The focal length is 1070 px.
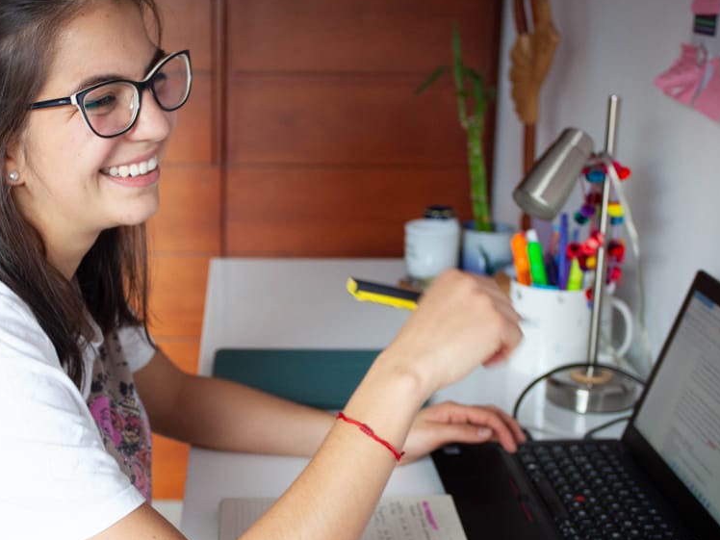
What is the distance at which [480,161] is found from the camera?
6.78ft

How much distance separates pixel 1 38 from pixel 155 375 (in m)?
0.53

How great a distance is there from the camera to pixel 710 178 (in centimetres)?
143

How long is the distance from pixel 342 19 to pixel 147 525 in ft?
6.62

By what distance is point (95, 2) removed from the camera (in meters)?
1.06

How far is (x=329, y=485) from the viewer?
0.90 m

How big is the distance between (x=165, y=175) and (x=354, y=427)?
1.93 metres

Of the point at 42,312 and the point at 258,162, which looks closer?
the point at 42,312

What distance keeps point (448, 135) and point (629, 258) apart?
1167 millimetres

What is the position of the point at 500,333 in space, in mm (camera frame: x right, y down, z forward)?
(124, 57, 967)

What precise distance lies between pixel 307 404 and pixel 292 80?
55.5 inches

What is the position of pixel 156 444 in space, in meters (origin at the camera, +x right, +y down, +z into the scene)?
(-0.56, 0.48, 2.90)

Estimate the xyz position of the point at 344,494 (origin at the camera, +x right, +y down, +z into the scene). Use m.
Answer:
(-0.01, 0.19, 0.90)

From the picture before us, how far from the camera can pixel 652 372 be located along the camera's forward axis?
1.31 m

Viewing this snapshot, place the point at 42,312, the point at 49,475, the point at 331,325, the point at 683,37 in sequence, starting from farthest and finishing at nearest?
the point at 331,325 > the point at 683,37 > the point at 42,312 > the point at 49,475

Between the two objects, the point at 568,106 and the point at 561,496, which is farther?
the point at 568,106

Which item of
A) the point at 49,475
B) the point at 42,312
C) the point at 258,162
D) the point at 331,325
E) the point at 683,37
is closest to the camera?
the point at 49,475

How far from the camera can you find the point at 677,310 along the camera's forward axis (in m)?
1.53

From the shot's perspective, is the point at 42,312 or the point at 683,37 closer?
the point at 42,312

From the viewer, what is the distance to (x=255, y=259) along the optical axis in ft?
7.69

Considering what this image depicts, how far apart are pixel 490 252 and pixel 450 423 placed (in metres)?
0.81

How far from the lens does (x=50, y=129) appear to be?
1046 millimetres

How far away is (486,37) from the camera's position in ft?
8.95
